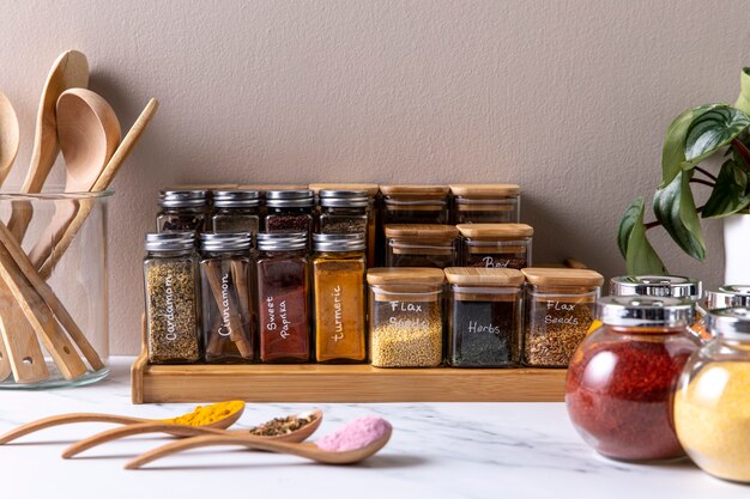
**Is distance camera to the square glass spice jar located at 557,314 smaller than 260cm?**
Yes

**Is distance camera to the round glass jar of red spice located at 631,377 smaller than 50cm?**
No

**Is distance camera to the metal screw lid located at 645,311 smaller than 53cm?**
No

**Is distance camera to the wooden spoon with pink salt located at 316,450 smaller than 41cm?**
No

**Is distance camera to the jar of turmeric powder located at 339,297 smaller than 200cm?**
Yes

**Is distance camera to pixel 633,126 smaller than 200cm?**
Yes

